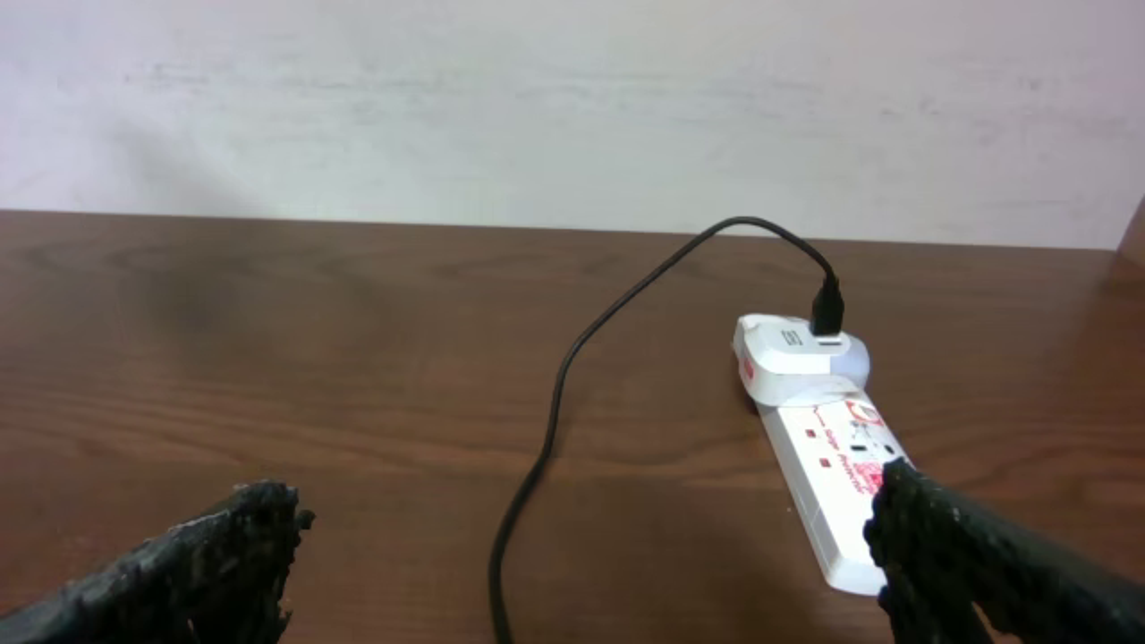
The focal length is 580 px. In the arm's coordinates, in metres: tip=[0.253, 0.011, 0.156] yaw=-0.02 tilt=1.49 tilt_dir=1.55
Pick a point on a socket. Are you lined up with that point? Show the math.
Socket: pixel (823, 469)
Going straight down, the gripper lands: below the picture
Gap right in the picture ≈ 0.131 m
Gap up in the picture ≈ 0.155 m
Picture right, in the arm's axes = (cos(yaw), sin(yaw)) = (cos(-0.02), sin(-0.02)) = (1.000, -0.020)
Picture up, in the arm's axes = (-sin(yaw), cos(yaw)) = (0.020, 1.000)
Move = gap right · picture right + gap up · picture up = 0.131 · (1.000, -0.020) + 0.155 · (0.020, 1.000) = (0.134, 0.152) m
Target = tip + move = (0.253, 0.011) + (0.134, 0.152) = (0.387, 0.163) m
Distance to move = √(0.134² + 0.152²) = 0.203 m
Lined up (within 0.02 m)? 0.203 ≥ 0.02, so no
